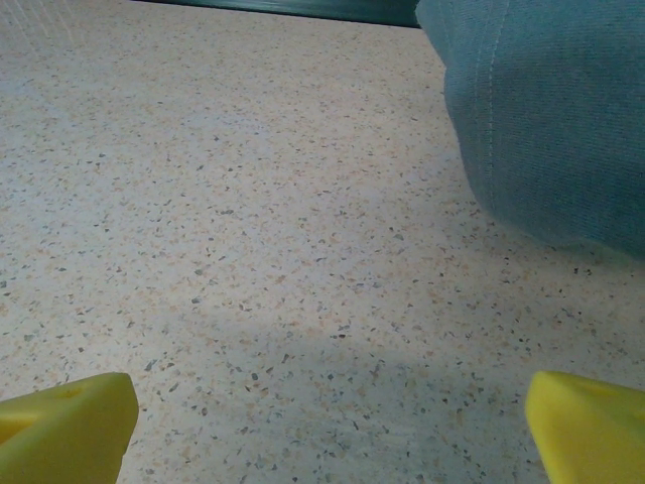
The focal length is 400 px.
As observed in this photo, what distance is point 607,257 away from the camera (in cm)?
21.3

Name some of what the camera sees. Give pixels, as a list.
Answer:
- grey shirt (544, 112)

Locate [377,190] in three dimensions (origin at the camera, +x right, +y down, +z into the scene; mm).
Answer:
(33, -35, 245)

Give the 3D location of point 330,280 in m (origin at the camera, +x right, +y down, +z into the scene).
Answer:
(0.003, 0.018, 0.203)

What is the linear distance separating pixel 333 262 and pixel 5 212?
0.649ft

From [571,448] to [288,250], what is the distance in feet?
0.520

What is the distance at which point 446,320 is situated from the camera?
0.619ft

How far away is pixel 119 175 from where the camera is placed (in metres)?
0.253

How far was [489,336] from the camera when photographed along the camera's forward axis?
183mm

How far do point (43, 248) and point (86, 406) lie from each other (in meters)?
0.178

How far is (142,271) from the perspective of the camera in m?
0.206

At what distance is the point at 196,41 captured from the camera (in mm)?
375

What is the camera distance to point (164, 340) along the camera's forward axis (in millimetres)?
182

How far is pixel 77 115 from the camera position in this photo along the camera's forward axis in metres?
0.296

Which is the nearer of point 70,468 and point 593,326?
point 70,468

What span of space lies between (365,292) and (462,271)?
5.3 centimetres

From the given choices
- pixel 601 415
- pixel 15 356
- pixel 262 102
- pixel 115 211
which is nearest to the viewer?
pixel 601 415

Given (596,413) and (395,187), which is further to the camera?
(395,187)
